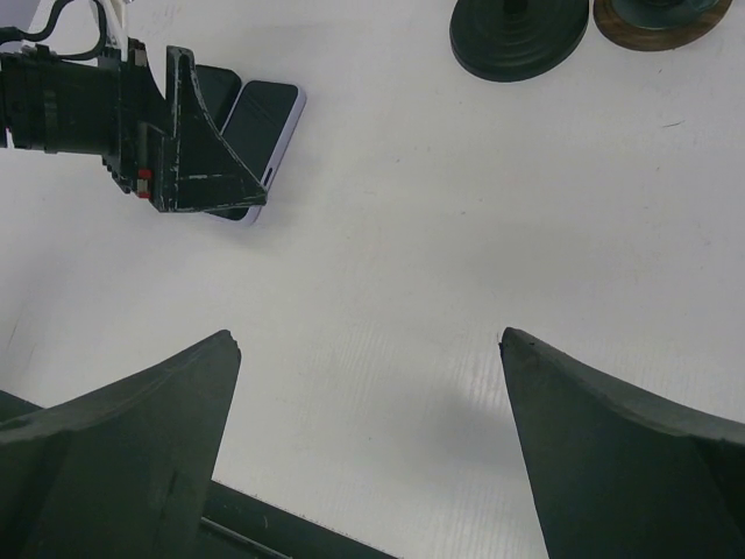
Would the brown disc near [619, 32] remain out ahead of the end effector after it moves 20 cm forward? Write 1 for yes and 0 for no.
1
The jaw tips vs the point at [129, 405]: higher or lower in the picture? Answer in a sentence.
The jaw tips are higher in the picture.
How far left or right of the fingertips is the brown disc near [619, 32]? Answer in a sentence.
Relative to the jaws, the side-to-side position of the brown disc near [619, 32] is 19.2 cm to the right.
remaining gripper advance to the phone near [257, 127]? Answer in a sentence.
For the fingertips to be even with the phone near [257, 127], the arm must advance 32.0 cm.
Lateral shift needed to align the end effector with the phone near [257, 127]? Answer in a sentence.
To line the gripper up with the phone near [257, 127], it needs to move 11.3 cm to the left.
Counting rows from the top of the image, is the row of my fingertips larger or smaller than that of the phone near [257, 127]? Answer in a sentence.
The row number is larger for the fingertips.
